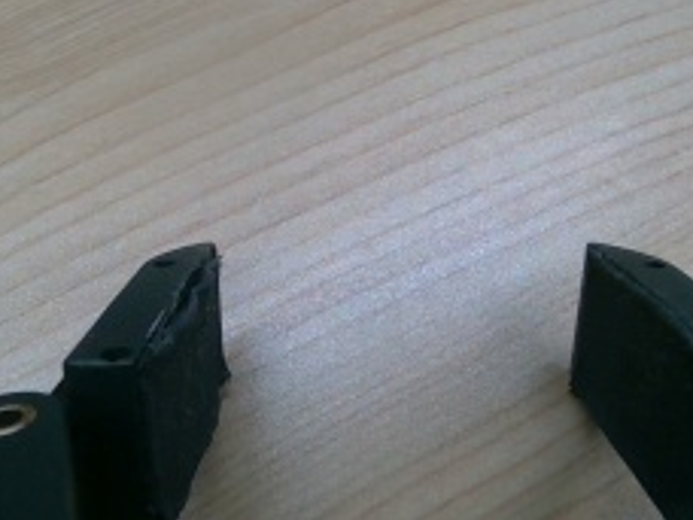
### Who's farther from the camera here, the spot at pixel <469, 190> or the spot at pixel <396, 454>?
The spot at pixel <469, 190>.

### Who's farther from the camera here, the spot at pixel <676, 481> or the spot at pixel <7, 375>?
The spot at pixel <7, 375>.

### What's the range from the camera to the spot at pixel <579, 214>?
Roughly 12.4 cm.

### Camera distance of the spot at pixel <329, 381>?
Roughly 10.7 cm.

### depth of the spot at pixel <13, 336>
Roughly 11.1 cm.

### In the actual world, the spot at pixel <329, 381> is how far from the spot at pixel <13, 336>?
Roughly 5.4 cm.

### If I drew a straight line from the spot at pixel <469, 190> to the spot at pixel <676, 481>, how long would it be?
Roughly 6.8 cm.

